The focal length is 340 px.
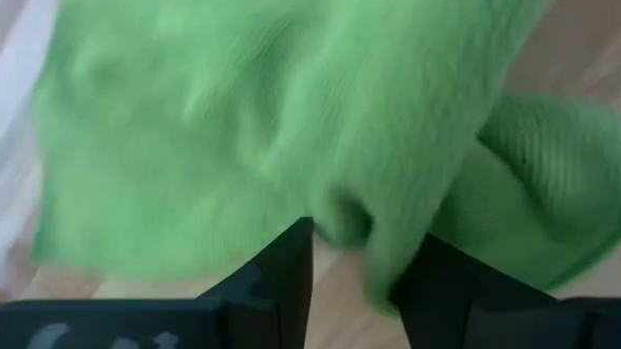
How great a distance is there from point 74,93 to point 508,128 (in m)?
0.211

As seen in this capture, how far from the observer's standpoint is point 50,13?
21.5 centimetres

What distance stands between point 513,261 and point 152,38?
7.19 inches

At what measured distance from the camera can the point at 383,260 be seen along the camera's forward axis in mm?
96

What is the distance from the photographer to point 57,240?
0.640ft

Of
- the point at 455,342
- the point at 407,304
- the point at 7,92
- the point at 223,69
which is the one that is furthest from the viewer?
the point at 7,92

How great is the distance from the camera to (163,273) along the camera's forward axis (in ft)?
0.545

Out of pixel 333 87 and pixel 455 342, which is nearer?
pixel 455 342

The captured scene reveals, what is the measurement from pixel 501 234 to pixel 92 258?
0.196 meters

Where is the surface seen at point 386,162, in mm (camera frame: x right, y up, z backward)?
(22, 3, -98)

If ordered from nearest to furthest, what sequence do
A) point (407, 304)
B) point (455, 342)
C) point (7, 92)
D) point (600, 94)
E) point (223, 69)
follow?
point (455, 342), point (407, 304), point (600, 94), point (223, 69), point (7, 92)

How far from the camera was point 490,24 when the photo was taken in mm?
84

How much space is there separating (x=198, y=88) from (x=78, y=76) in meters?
0.081

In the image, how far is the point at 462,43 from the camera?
0.087 metres

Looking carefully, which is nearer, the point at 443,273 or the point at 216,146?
the point at 443,273

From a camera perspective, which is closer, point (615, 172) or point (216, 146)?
point (615, 172)

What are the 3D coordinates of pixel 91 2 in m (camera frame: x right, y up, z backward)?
(-0.114, 0.090, -0.178)

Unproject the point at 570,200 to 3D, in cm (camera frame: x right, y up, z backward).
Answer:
(8.1, -0.8, -10.5)

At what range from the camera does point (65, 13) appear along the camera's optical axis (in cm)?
18.4

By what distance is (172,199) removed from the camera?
0.164 m

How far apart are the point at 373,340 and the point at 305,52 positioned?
11.3cm

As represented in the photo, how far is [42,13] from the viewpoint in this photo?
21.8 cm

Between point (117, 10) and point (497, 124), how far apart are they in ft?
0.608
